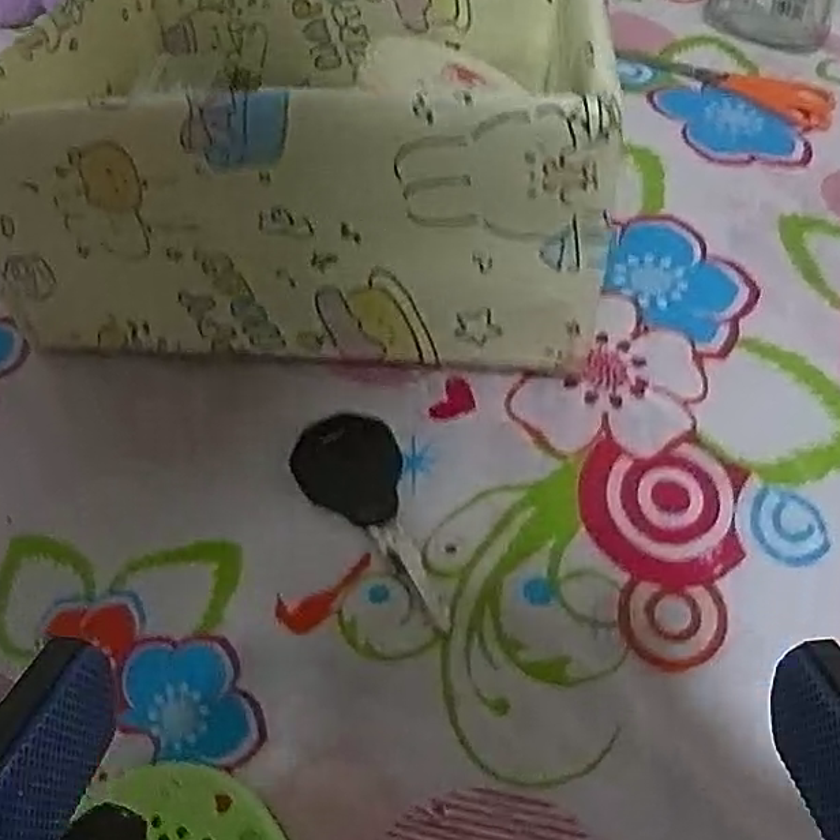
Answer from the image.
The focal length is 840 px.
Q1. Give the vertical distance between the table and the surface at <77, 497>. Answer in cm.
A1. 0.0

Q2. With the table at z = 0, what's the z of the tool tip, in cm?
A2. 7.3

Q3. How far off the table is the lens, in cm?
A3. 19.5

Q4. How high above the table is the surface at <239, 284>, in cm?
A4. 3.8

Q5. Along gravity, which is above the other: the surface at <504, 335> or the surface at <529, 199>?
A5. surface at <529, 199>

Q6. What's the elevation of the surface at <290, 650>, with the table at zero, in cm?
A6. 0.0

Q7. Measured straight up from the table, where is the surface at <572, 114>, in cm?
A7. 9.5

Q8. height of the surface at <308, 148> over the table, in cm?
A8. 8.5

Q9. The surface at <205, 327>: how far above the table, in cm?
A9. 1.8

